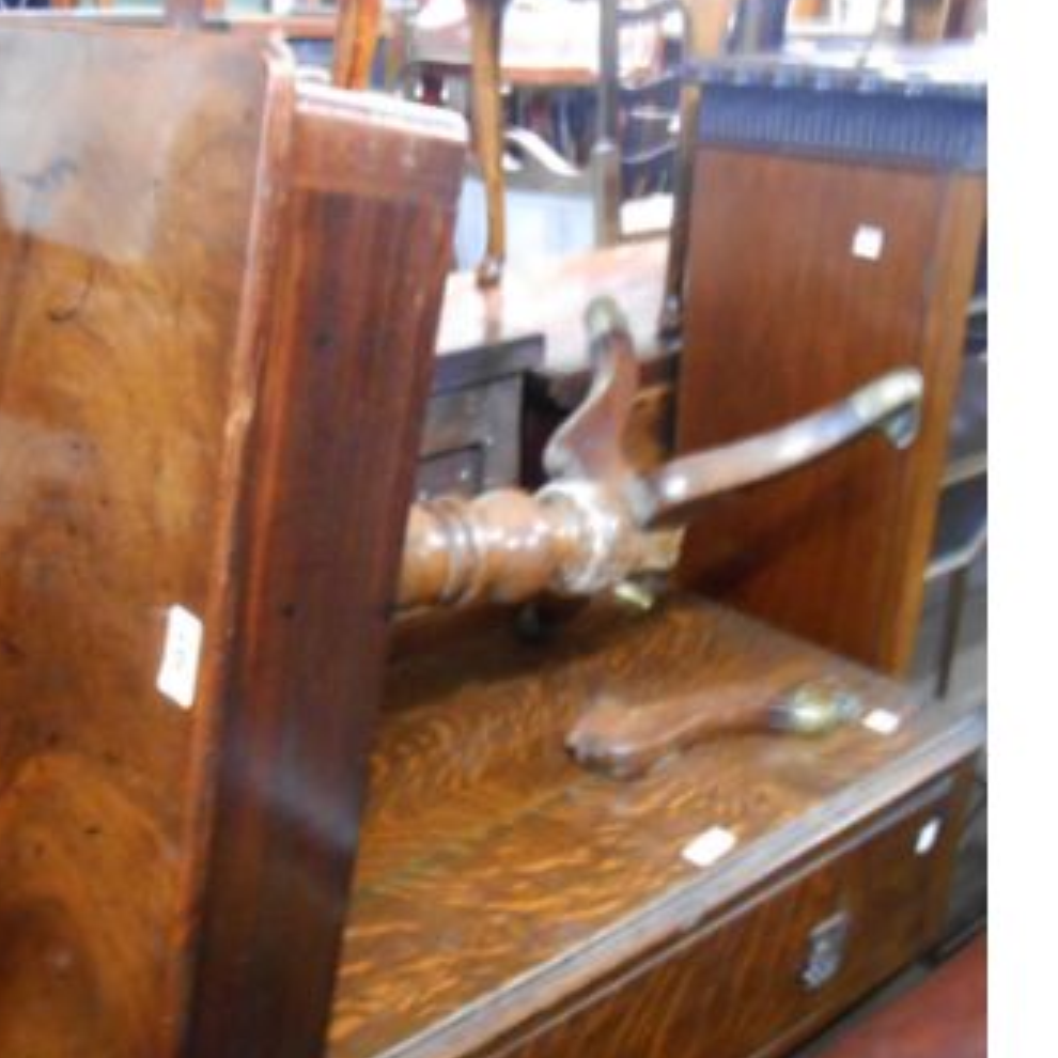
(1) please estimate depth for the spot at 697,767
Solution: Around 181.1 centimeters.
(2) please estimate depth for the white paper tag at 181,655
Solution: Around 119.0 centimeters.
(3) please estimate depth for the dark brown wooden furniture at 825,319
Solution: Around 195.4 centimeters.
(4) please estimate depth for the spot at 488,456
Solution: Around 200.9 centimeters.
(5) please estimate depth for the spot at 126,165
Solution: Around 120.2 centimeters.
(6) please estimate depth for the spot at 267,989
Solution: Around 128.4 centimeters.
